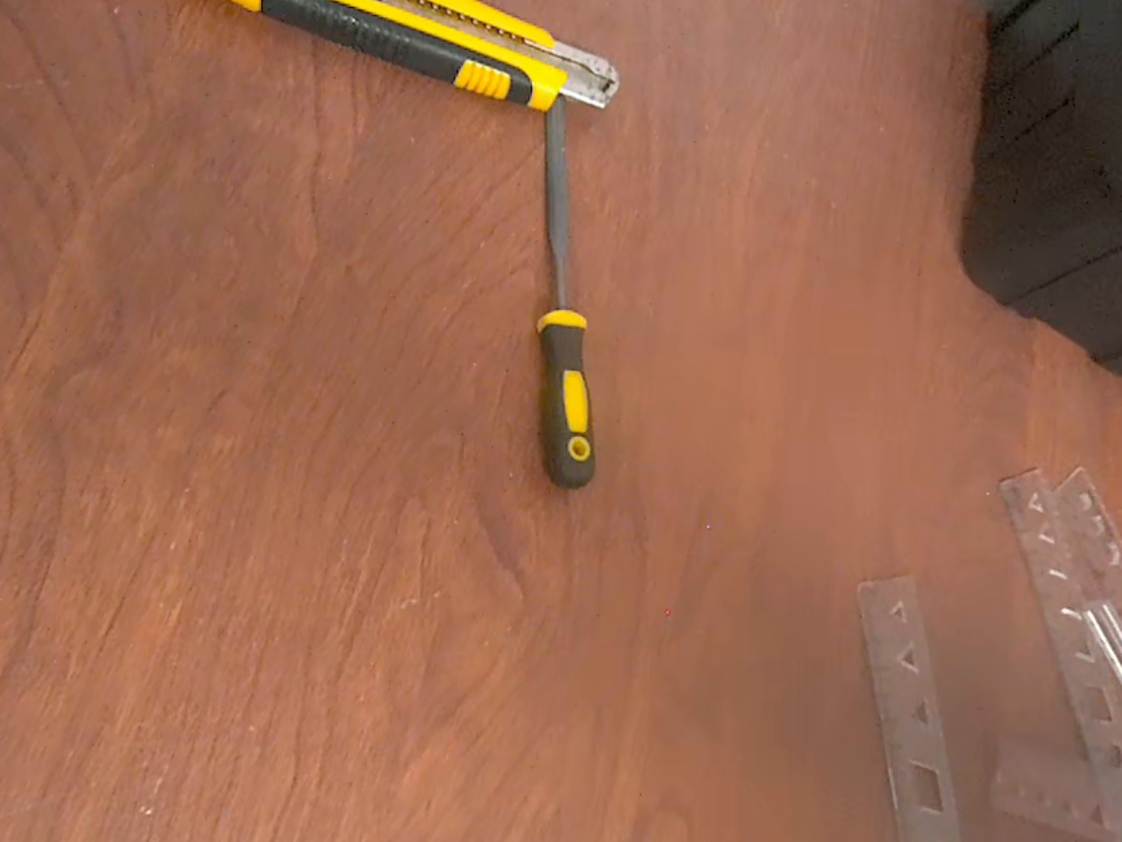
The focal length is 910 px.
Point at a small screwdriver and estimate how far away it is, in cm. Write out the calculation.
Pixel: (561, 330)
Edge pixels: (548, 109), (570, 488)
Size in pixels = sqrt((570 - 548)**2 + (488 - 109)**2) = 380 px
Physical size ~ 14.7 cm
Depth = focal length * physical size / size in pixels = 910 * 14.7 / 380 = 35.2 cm
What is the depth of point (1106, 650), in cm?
44.1
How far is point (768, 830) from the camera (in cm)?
34.0
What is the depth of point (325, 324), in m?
0.30
